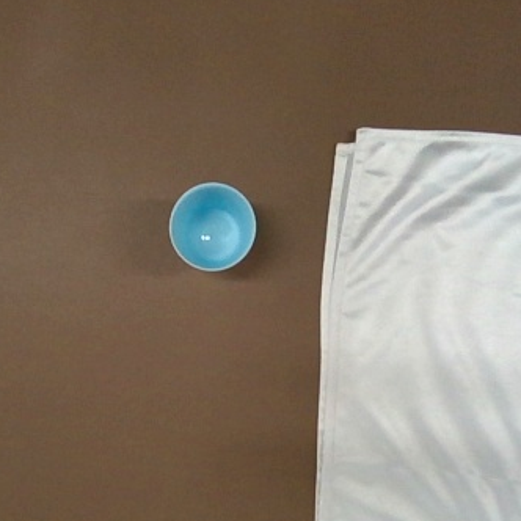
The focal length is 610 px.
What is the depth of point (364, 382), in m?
0.626
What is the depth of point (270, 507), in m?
0.643
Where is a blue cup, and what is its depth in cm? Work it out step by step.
Position in the image: (212, 225)
Endpoints: (212, 182), (212, 270)
Size in pixels = 270 - 182 = 88 px
True size ≈ 8.6 cm
Distance = focal length * true size / size in pixels = 610 * 8.6 / 88 = 59.6 cm
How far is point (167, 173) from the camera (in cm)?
61.9
